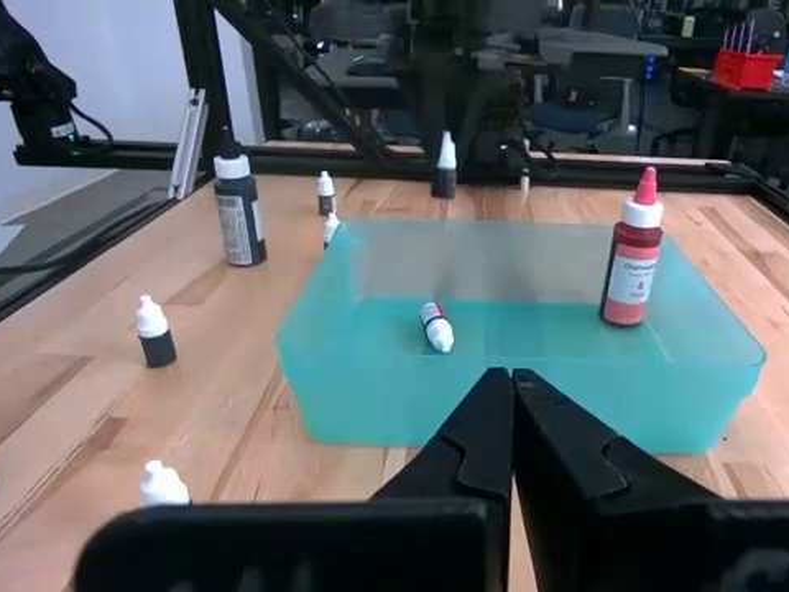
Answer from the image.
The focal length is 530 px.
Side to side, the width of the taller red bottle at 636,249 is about 33 millimetres.
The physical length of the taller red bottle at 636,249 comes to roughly 119 millimetres.
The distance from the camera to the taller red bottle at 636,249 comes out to 381 millimetres.
